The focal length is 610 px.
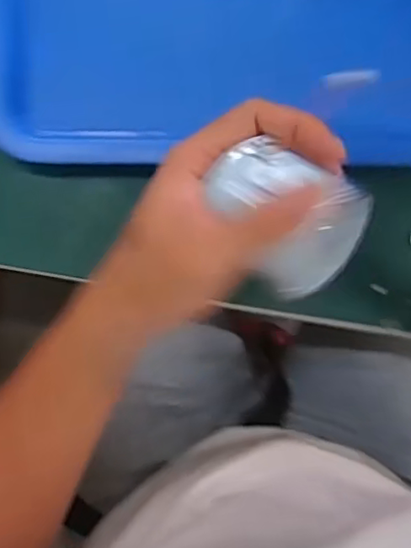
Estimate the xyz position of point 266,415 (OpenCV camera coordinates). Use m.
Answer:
(0.050, 0.118, 0.537)

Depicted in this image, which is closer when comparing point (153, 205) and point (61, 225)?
point (153, 205)

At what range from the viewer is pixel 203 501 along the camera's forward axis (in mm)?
403

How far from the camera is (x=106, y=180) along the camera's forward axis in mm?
393

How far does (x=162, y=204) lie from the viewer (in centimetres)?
26.7

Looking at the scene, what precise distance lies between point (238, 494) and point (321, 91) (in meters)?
0.28

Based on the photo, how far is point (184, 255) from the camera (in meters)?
0.27

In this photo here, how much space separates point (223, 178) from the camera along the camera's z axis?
272mm

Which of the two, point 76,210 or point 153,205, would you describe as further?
point 76,210

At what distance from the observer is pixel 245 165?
275mm

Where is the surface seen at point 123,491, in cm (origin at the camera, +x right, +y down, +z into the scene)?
(-6.8, 17.3, 50.3)

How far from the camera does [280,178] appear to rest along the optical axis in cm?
27.1

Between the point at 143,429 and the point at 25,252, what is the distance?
7.61 inches

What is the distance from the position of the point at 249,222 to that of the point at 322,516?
0.650 feet

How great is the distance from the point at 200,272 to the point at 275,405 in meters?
0.30

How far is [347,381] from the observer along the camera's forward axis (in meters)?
0.57

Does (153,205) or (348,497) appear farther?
(348,497)

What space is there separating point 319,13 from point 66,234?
231mm

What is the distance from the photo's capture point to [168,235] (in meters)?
0.27

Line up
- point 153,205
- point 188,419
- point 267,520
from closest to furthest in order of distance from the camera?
point 153,205, point 267,520, point 188,419

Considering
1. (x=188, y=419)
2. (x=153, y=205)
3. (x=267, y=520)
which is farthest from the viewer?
(x=188, y=419)

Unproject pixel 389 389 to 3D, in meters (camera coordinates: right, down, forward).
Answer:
(0.163, 0.101, 0.579)

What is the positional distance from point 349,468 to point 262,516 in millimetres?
75
